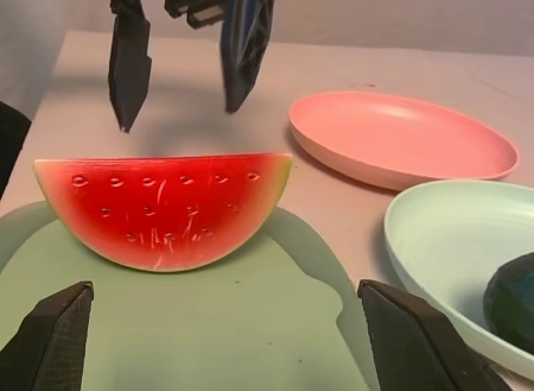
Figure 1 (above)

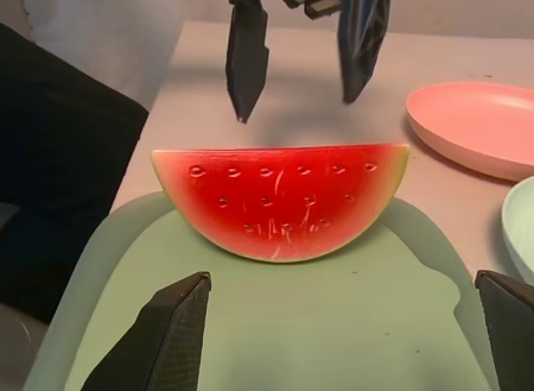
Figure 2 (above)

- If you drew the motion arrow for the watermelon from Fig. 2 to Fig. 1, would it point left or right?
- Left
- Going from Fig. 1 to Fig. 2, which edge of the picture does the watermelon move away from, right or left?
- Left
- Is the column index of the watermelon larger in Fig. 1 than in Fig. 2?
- No
